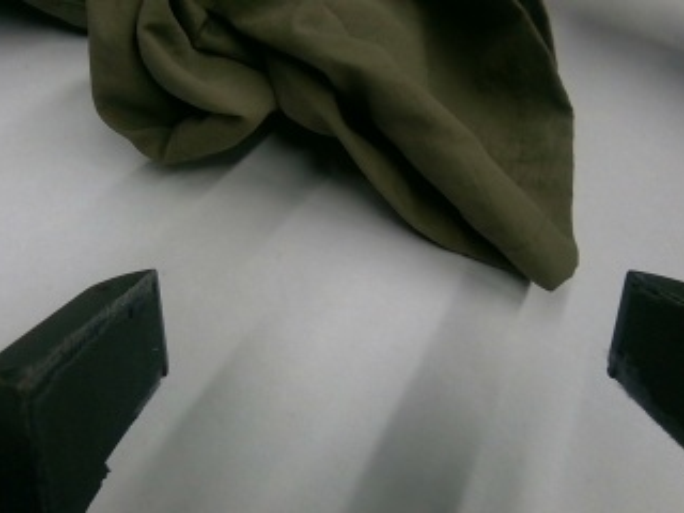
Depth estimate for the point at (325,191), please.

16 centimeters

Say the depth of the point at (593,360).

15 centimeters

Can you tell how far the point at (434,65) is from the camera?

18 centimeters

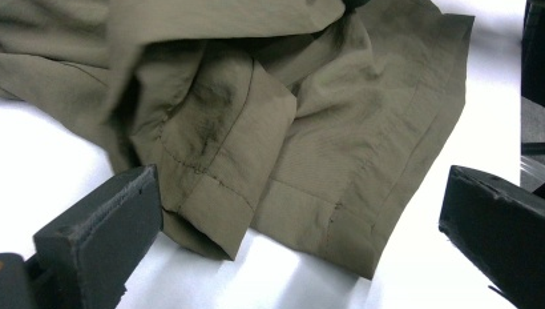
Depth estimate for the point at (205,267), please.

11 centimeters

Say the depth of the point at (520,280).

7 centimeters

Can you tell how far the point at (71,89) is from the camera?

14 centimeters

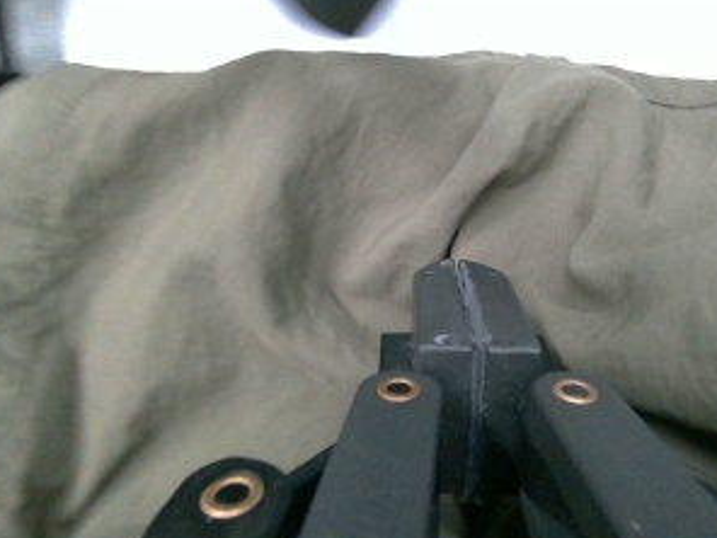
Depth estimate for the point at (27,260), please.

15 centimeters

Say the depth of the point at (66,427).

13 centimeters

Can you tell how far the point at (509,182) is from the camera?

14 centimeters

